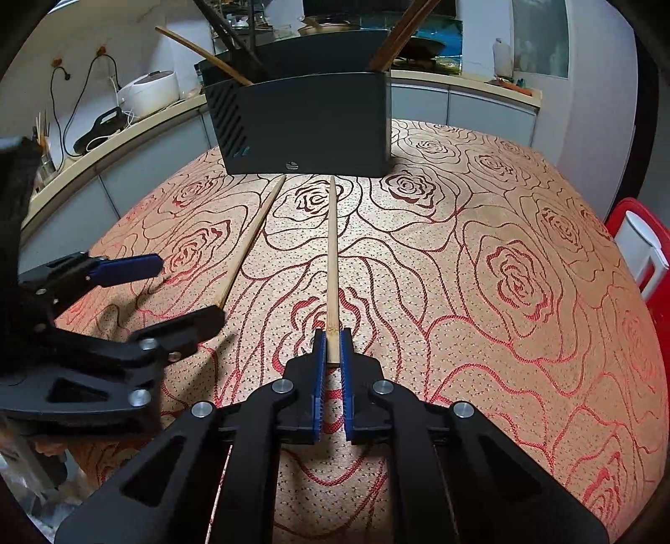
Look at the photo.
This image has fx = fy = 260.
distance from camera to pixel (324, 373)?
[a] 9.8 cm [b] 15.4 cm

a

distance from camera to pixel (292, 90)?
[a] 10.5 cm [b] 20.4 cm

b

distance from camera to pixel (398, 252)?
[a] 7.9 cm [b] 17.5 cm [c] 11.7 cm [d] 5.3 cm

b

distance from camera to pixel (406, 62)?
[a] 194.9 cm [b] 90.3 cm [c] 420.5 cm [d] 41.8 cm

b

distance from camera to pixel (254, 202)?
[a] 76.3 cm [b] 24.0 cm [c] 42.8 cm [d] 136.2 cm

b

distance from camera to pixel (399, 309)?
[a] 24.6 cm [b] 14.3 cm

b

